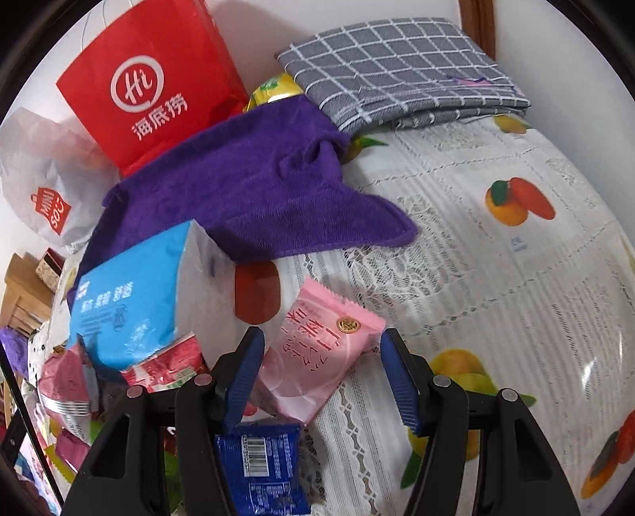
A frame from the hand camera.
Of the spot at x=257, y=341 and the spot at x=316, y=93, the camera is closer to the spot at x=257, y=341.
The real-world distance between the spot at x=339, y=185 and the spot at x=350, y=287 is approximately 0.062 m.
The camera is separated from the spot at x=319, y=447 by 0.105 m.
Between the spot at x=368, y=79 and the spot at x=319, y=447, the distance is 0.349 m.
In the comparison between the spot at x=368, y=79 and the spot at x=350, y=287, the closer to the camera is the spot at x=350, y=287.
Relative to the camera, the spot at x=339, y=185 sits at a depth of 0.140 m.
